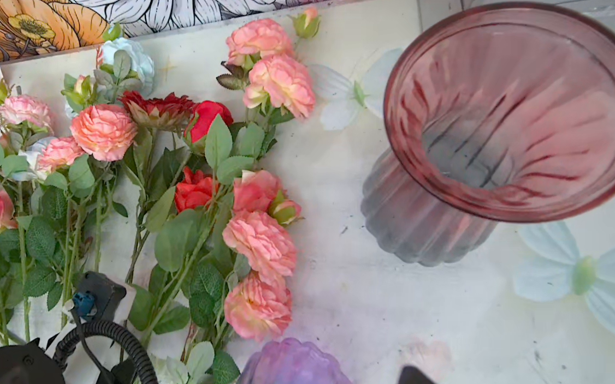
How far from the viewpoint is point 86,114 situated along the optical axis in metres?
0.36

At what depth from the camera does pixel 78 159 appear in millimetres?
374

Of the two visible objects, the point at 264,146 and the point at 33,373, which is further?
the point at 264,146

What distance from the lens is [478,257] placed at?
388 mm

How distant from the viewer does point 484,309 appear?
0.38 m

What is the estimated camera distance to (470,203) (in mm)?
186

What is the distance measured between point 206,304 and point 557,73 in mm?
303

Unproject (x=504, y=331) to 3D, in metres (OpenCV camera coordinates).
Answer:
(0.158, 0.110, 0.373)

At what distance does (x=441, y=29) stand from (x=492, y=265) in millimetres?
249

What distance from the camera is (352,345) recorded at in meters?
0.38

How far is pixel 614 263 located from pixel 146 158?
44.1 cm

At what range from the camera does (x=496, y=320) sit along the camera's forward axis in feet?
1.23

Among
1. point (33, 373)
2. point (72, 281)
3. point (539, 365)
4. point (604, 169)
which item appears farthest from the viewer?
point (72, 281)

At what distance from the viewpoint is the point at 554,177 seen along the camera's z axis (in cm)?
19.5

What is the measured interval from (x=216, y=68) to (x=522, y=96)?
352mm

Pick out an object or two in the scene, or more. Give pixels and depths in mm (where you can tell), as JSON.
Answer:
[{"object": "small white rose", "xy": [135, 52], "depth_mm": 419}, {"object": "pink flowers", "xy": [101, 130], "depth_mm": 361}, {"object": "smoky pink vase", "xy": [514, 126]}]

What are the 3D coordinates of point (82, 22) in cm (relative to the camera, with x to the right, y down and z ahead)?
(-33.4, -23.9, 47.4)

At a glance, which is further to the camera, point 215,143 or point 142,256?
point 142,256
